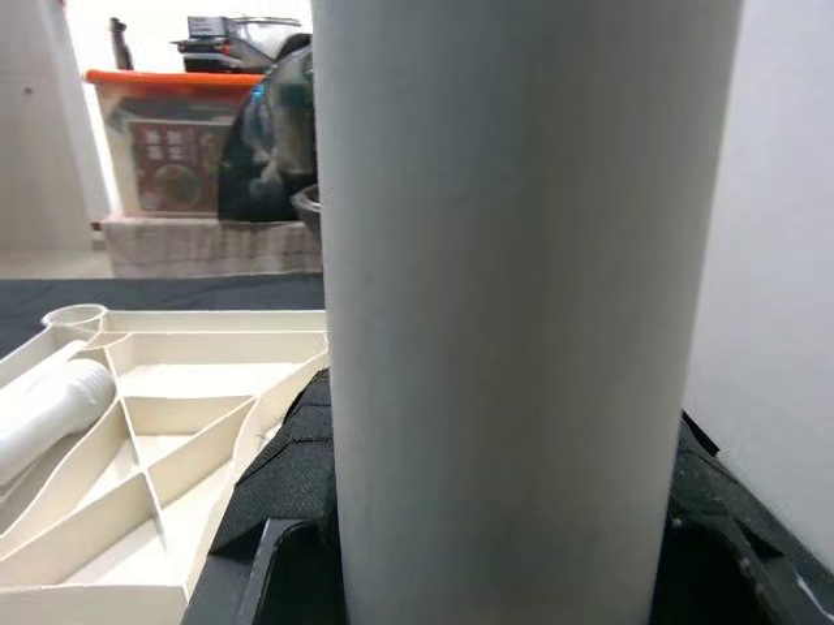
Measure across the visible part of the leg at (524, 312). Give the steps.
True span ~ 4.1 cm
Opposite edges: (327, 312), (695, 312)
Span in the image = 695 - 327 = 368 px
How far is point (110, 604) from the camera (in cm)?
24.4
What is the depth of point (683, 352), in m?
0.058
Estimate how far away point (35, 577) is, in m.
0.263
